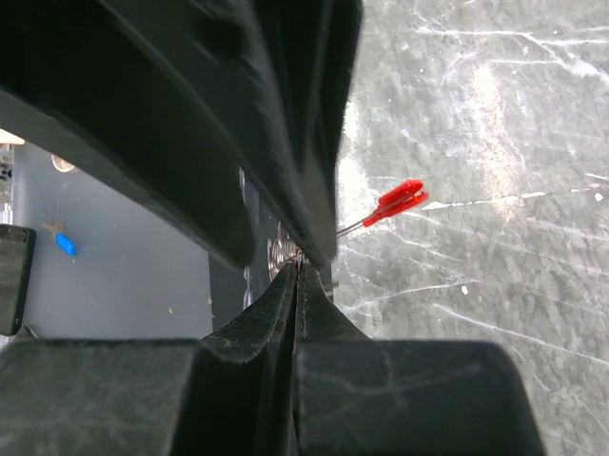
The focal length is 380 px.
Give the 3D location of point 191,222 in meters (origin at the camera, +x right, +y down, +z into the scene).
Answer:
(-0.034, -0.001, 0.107)

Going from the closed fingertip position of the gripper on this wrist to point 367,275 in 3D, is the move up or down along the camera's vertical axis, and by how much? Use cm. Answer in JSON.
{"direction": "down", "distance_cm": 3.3}

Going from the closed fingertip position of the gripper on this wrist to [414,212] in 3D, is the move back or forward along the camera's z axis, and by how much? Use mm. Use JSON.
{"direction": "forward", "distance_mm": 236}

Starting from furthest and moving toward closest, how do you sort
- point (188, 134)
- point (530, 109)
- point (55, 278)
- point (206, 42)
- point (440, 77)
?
point (55, 278) → point (440, 77) → point (530, 109) → point (188, 134) → point (206, 42)

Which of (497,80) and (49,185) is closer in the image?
(497,80)

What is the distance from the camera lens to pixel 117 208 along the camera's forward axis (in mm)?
525

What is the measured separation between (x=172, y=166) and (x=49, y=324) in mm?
593

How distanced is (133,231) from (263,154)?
0.487 meters

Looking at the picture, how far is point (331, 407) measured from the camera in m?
0.030

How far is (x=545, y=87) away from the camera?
35.5 cm

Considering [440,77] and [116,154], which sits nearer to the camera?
[116,154]

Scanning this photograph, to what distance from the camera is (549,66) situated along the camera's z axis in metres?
0.356

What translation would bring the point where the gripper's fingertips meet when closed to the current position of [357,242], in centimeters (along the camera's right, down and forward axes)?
(5.5, -0.1, 25.4)

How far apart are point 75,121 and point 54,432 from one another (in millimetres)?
67

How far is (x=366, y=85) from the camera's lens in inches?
16.48

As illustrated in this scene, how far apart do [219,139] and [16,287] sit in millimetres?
621

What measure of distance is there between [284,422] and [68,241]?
23.25 inches

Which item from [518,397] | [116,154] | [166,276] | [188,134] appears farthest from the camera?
[166,276]

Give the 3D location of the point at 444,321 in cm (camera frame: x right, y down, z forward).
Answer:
(13.0, 9.3, 36.4)

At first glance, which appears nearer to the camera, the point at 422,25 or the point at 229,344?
the point at 229,344

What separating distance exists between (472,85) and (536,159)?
0.097 metres

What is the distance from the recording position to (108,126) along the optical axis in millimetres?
83

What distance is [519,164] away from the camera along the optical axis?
1.168ft

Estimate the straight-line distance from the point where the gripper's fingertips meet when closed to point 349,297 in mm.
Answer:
261

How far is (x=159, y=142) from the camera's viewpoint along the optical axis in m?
0.097

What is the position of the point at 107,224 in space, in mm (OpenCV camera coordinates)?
(-290, -2, 528)

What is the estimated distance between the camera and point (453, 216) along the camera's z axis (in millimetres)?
372
